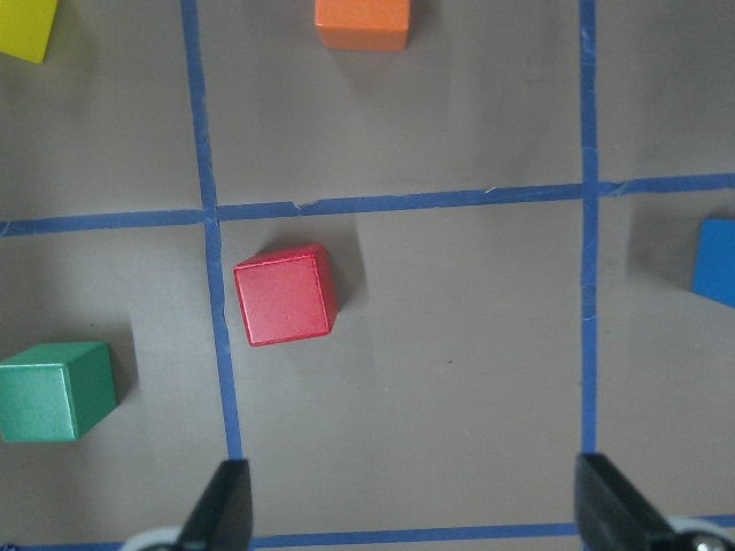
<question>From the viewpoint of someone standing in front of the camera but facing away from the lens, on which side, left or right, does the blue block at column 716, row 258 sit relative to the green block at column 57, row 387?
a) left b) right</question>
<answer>b)</answer>
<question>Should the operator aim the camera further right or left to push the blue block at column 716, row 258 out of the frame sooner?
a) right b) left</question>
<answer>b)</answer>
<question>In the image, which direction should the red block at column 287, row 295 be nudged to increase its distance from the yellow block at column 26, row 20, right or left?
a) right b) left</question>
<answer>a)</answer>
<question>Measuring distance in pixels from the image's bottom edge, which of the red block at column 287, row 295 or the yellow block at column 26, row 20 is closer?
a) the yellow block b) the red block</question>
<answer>b)</answer>
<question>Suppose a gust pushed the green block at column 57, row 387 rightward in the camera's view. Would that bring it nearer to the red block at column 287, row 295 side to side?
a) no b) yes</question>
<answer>b)</answer>
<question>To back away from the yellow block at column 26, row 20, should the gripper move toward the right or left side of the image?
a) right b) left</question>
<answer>a)</answer>
